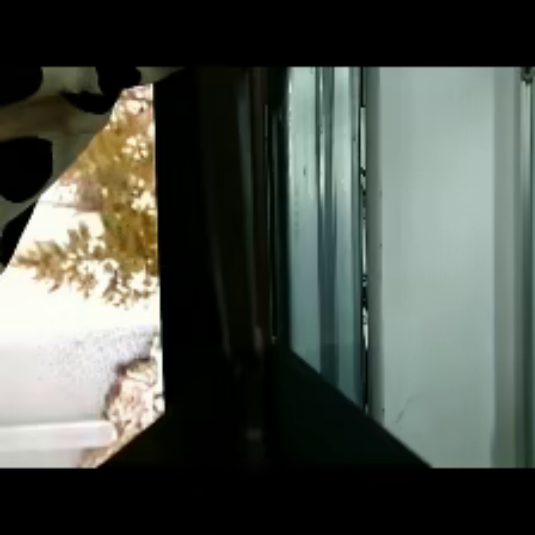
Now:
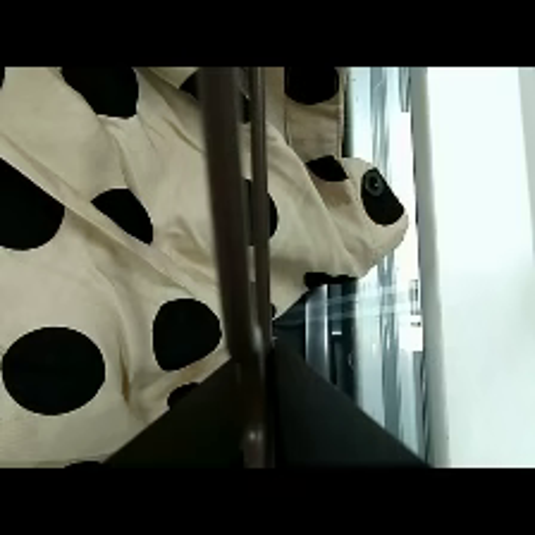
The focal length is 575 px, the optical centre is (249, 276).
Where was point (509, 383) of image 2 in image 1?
[458, 133]
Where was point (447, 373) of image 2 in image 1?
[387, 119]
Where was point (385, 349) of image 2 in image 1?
[317, 90]
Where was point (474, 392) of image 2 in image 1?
[416, 141]
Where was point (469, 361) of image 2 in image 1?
[413, 107]
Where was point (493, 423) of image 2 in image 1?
[435, 175]
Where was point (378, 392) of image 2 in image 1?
[308, 136]
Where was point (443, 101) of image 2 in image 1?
out of view
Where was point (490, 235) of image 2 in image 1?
out of view
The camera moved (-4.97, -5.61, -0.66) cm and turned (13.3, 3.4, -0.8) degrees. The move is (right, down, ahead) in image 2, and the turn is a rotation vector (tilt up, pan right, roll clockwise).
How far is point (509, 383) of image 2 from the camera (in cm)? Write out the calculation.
In image 1: (458, 133)
Lens distortion: small
With the camera's turn undone = (458, 133) rotated by (-13.3, -3.4, 0.8) degrees = (416, 273)
Parallax in y = 273 - 383 = -110 px
Pixels from centre = 273 - 276 = -3 px
Depth = (focal length · move down - pixels from centre · move ahead) / parallax = (575 · (-5.61) - (-3) · (-0.66)) / (-110) = (-3225.75 - 1.98) / (-110) = -3227.73 / (-110) = 29.3 cm
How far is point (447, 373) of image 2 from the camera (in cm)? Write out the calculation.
In image 1: (387, 119)
Lens distortion: small
With the camera's turn undone = (387, 119) rotated by (-13.3, -3.4, 0.8) degrees = (348, 259)
Parallax in y = 259 - 373 = -114 px
Pixels from centre = 259 - 276 = -17 px
Depth = (focal length · move down - pixels from centre · move ahead) / parallax = (575 · (-5.61) - (-17) · (-0.66)) / (-114) = (-3225.75 - 11.22) / (-114) = -3236.97 / (-114) = 28.4 cm
